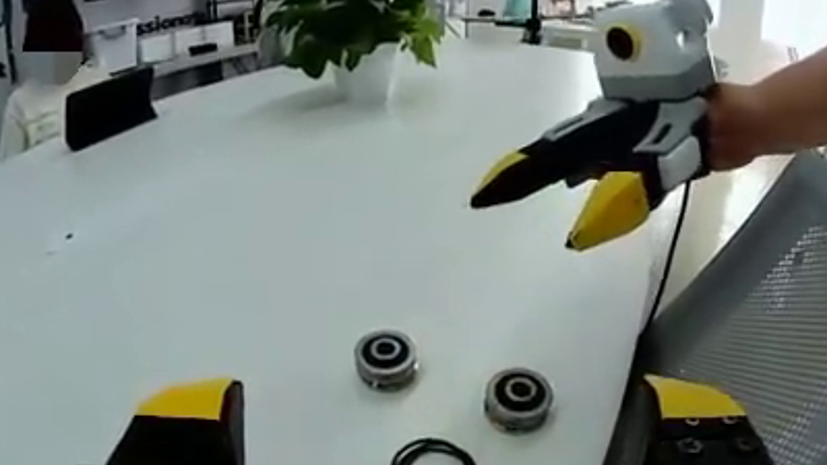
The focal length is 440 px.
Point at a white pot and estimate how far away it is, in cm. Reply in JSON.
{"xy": [366, 85], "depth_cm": 88.8}
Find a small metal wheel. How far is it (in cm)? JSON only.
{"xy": [385, 354], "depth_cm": 26.8}
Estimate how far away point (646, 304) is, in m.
0.347
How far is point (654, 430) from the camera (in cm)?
7.9
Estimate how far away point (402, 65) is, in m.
1.302
